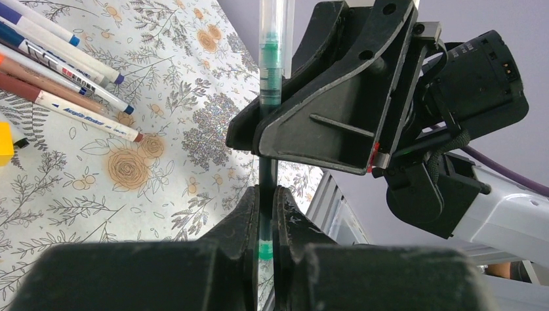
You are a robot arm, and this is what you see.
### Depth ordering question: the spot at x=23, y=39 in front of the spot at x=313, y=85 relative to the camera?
No

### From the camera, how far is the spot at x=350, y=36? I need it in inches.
Around 7.0 in

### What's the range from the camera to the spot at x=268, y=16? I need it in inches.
Around 5.0 in

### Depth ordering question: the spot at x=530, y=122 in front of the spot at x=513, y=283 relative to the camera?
No

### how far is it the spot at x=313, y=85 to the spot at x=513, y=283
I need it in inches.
Around 12.3 in

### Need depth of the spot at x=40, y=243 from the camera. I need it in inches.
Around 8.3 in

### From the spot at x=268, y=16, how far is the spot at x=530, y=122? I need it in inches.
Around 21.6 in

